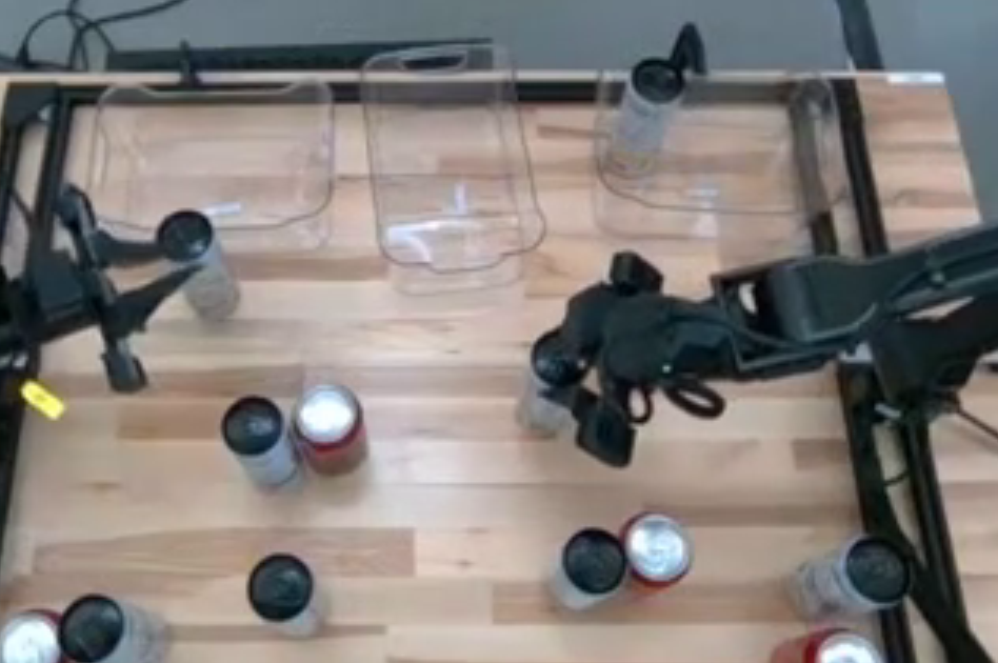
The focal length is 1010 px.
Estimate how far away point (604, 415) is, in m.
0.81
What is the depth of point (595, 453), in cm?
81.4
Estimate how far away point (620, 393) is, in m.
0.84
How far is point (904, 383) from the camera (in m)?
0.89
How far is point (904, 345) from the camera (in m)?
0.89
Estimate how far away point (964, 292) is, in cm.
69.6
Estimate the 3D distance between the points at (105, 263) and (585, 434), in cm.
42.3
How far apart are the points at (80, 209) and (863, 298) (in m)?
0.61
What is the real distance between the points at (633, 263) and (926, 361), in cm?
27.5
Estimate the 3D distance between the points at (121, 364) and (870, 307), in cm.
56.9
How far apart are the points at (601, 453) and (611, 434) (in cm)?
1.7
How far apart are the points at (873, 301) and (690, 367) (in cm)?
13.4
